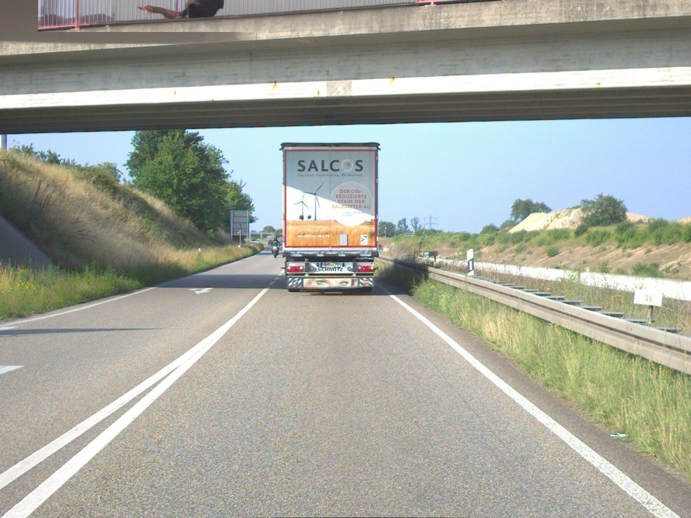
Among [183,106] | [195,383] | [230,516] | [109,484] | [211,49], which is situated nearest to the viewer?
[230,516]

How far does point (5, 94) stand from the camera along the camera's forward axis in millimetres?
40597

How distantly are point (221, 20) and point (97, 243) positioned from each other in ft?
79.9

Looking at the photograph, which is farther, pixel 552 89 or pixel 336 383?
pixel 552 89

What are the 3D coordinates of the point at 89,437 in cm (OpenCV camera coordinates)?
(-196, 135, 1133)

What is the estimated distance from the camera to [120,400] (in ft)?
46.1

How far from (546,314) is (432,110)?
2017cm

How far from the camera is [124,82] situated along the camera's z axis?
38.6m

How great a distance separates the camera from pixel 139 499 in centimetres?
877

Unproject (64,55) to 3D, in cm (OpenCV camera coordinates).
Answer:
(-728, -524, 3835)

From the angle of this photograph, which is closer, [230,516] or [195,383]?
[230,516]

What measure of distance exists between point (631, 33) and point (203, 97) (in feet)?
36.8

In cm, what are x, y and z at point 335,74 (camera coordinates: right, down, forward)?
(-23, -439, 3541)

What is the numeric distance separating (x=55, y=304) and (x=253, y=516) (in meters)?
24.9

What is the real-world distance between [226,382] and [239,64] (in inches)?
856

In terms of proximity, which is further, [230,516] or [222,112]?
[222,112]

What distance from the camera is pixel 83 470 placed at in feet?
32.1

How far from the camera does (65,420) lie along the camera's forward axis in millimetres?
12341

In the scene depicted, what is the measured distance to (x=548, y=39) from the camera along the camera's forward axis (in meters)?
32.7

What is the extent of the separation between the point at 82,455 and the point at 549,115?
3379 centimetres

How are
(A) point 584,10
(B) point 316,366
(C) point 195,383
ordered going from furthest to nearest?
(A) point 584,10 → (B) point 316,366 → (C) point 195,383

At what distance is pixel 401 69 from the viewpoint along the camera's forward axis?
34518 millimetres

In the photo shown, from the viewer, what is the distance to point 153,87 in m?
38.1
